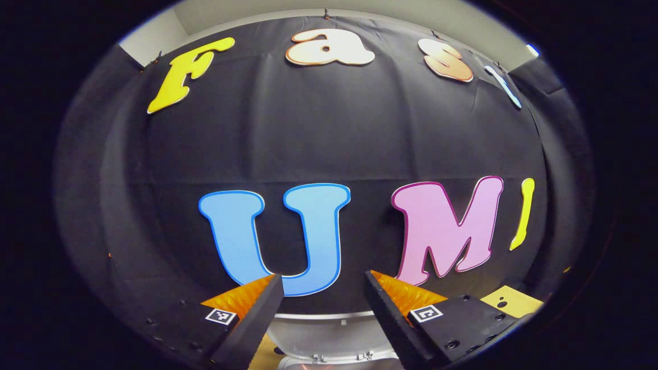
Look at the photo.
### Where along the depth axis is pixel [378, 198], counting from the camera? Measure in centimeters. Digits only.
34.9

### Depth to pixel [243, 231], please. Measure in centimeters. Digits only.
33.1

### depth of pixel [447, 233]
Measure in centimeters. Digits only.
34.9

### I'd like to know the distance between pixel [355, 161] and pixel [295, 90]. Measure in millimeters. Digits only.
221

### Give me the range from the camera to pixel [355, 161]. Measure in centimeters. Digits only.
34.6

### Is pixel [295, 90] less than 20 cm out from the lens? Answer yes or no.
No

